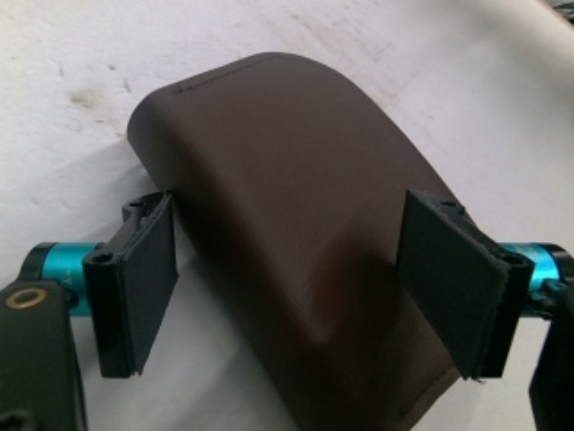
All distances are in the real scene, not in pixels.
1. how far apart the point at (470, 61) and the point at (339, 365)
258 mm
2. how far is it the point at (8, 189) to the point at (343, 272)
89 mm
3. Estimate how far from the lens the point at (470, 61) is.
273 mm
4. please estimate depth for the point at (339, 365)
85 mm
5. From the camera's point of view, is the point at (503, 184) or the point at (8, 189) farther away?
the point at (503, 184)
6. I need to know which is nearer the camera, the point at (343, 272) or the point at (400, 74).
the point at (343, 272)
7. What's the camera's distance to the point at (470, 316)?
74 mm
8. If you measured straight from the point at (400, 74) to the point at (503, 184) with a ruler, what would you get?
79 mm
